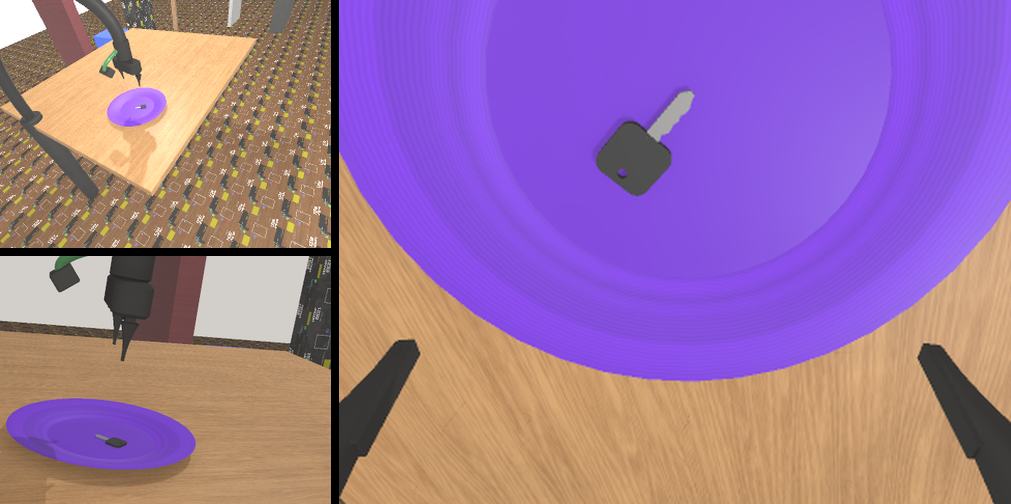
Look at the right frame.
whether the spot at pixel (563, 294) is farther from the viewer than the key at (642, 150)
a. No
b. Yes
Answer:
b
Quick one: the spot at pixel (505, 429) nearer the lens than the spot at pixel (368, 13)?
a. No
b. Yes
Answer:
a
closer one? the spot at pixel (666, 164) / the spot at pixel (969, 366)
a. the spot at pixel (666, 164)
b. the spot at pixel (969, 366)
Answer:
a
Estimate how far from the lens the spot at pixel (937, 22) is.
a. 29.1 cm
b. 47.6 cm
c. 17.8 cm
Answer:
c
